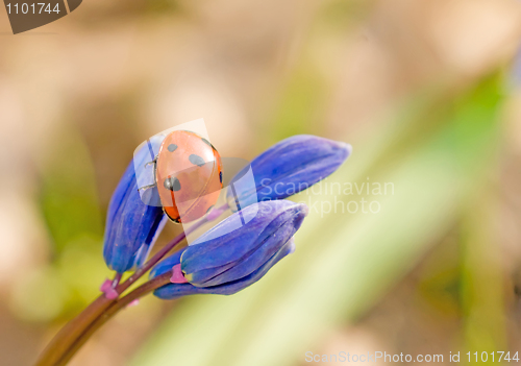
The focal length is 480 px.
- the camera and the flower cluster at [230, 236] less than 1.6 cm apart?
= no
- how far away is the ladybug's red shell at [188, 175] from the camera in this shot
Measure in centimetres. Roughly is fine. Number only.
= 3
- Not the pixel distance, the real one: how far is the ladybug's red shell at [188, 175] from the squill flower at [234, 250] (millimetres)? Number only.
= 6
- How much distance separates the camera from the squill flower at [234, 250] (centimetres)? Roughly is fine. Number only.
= 3
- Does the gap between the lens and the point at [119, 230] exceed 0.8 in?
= yes
